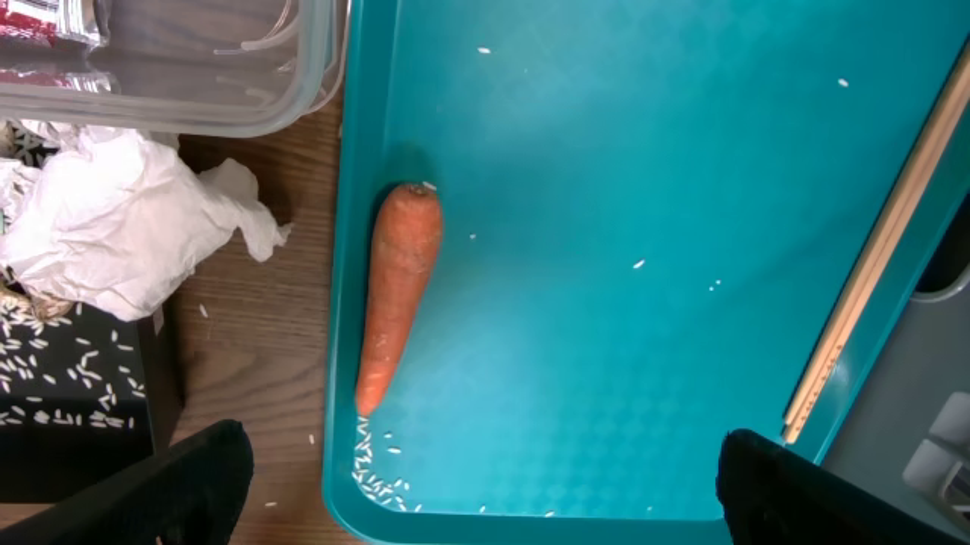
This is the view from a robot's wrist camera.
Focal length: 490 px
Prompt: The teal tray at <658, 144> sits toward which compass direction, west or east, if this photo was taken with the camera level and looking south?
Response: west

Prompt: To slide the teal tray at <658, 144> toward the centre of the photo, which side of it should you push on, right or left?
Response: right

